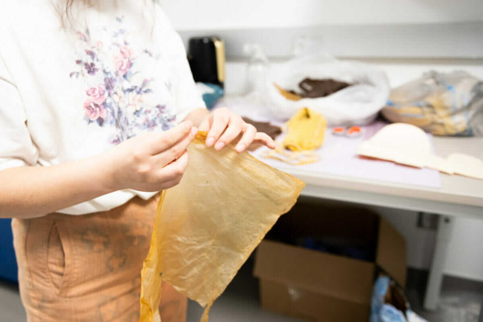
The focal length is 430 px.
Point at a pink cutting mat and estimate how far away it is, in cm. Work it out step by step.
Pixel: (358, 165)
Endpoints: (255, 151), (439, 174)
Apparent size = √((439 − 255)² + (174 − 151)²) = 185 px
True size ≈ 57.9 cm
Depth = focal length × true size / apparent size = 430 × 57.9 / 185 = 134.6 cm
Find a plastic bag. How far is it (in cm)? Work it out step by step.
Pixel: (333, 104)
Endpoints: (266, 83), (388, 95)
Apparent size = √((388 − 266)² + (95 − 83)²) = 123 px
True size ≈ 47.5 cm
Depth = focal length × true size / apparent size = 430 × 47.5 / 123 = 166.1 cm
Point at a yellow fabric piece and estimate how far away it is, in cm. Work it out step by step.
Pixel: (290, 156)
Endpoints: (261, 152), (319, 159)
Apparent size = √((319 − 261)² + (159 − 152)²) = 58 px
True size ≈ 19.2 cm
Depth = focal length × true size / apparent size = 430 × 19.2 / 58 = 142.3 cm
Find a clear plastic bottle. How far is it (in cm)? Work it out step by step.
Pixel: (255, 68)
Endpoints: (255, 43), (256, 91)
Apparent size = √((256 − 255)² + (91 − 43)²) = 48 px
True size ≈ 23.0 cm
Depth = focal length × true size / apparent size = 430 × 23.0 / 48 = 206.0 cm
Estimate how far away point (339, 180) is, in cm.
127.5
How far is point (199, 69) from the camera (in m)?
2.02
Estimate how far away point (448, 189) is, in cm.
120.3
